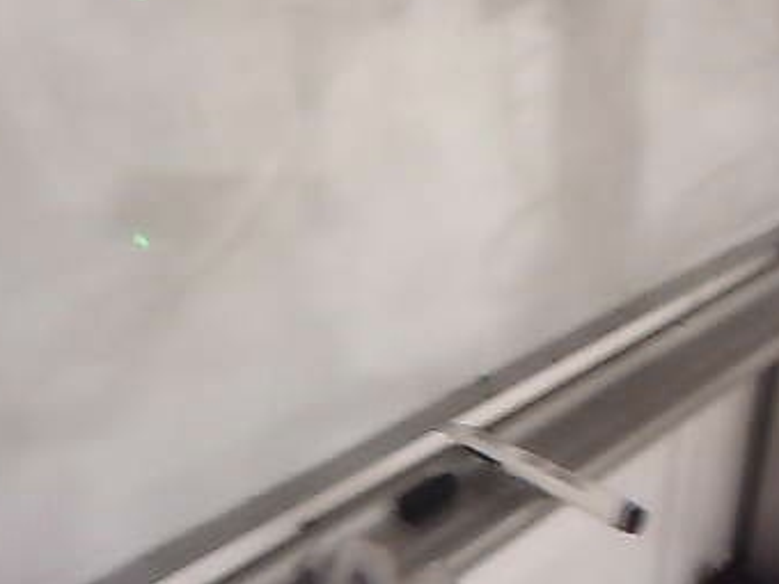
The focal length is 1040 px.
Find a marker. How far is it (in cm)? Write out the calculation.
Location: (530, 468)
Edge pixels: (442, 426), (642, 523)
Span in the image = sqrt((642 - 442)**2 + (523 - 426)**2) = 222 px
Actual span ~ 12.0 cm
Distance from the camera = focal length * actual span / span in the image = 1040 * 12.0 / 222 = 56.2 cm
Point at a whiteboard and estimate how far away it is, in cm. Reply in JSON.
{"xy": [168, 92], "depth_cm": 39.2}
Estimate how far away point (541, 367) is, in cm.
63.6
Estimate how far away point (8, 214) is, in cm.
36.3
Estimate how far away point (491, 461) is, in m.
0.58
